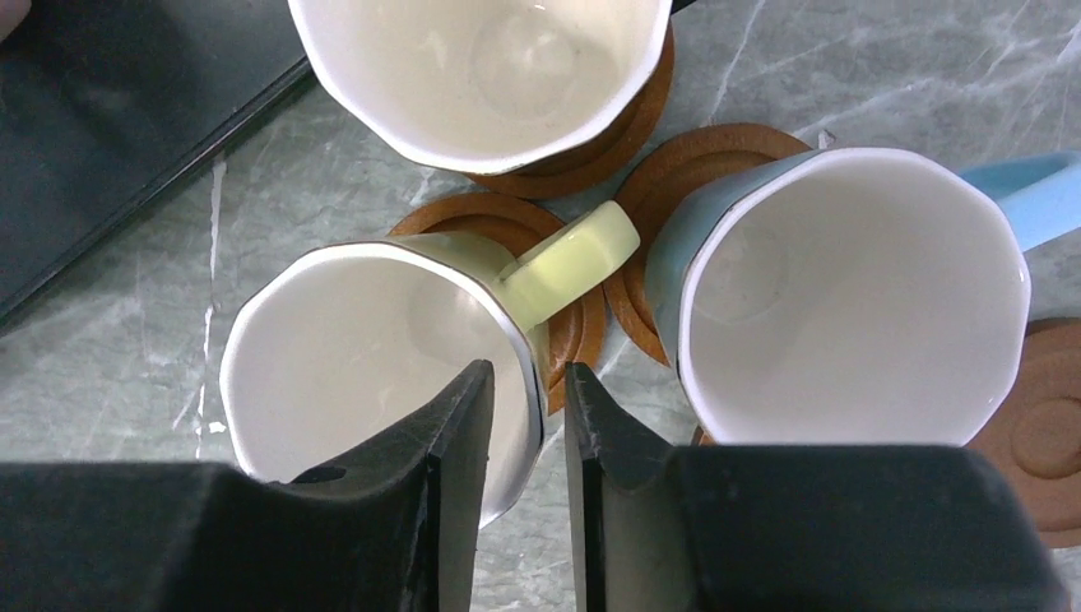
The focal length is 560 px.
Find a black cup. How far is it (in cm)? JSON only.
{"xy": [491, 77], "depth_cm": 22.6}
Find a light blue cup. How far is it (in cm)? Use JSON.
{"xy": [854, 293], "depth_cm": 17.9}
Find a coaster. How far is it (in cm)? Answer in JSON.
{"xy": [510, 217], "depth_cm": 23.6}
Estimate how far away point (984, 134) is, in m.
0.231
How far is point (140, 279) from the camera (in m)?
0.261
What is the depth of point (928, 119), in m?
0.231
